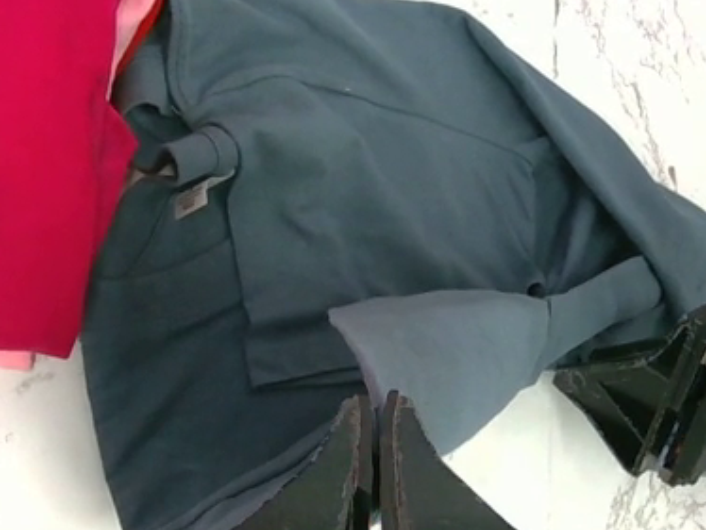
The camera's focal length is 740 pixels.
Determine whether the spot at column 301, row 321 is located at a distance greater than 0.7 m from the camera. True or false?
false
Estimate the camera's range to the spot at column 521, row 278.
approximately 0.447 m
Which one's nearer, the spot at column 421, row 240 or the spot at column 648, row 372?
the spot at column 648, row 372
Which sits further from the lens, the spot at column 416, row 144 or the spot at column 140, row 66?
the spot at column 416, row 144
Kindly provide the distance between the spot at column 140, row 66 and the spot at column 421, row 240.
approximately 0.177 m
